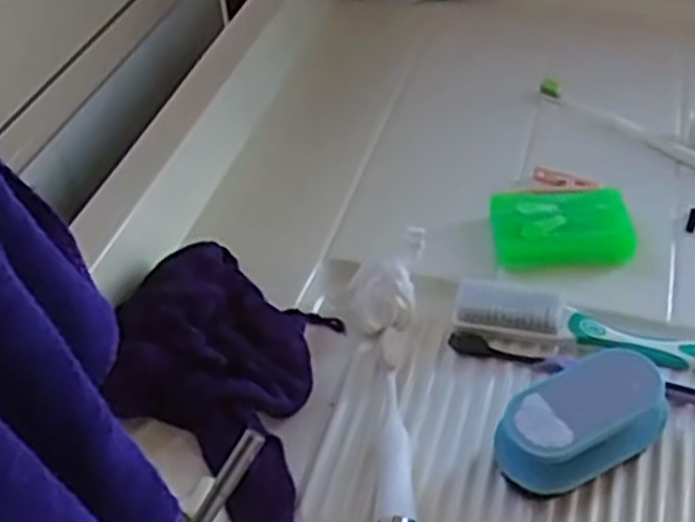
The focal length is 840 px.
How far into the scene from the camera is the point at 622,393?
0.496 metres

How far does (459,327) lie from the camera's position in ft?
1.964

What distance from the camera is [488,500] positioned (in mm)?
527

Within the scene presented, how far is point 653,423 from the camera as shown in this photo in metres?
0.502

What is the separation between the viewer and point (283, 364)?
56.7cm

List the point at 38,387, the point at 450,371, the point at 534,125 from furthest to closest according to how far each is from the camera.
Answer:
the point at 534,125
the point at 450,371
the point at 38,387

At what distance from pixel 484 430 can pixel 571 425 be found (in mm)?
78

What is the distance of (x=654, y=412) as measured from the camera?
500 millimetres

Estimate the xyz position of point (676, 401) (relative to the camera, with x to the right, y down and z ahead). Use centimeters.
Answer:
(21.6, 9.2, 54.2)

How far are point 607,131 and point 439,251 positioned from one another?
0.755 ft

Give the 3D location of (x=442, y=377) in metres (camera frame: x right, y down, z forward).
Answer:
(0.067, 0.082, 0.590)

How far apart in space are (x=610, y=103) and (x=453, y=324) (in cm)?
28.8

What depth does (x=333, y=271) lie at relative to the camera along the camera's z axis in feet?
2.164

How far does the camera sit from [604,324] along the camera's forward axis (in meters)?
0.584

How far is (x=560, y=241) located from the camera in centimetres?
62.7

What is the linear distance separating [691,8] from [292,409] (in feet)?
2.066

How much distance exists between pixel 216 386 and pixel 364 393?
10.4 cm

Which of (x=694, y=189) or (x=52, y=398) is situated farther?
(x=694, y=189)

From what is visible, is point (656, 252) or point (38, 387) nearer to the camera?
point (38, 387)

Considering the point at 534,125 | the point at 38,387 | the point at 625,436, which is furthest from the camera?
the point at 534,125

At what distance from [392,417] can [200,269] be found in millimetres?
168

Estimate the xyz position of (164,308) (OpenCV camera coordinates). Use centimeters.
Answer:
(-11.8, 3.1, 55.6)

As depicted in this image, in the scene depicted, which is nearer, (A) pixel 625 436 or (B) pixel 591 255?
(A) pixel 625 436
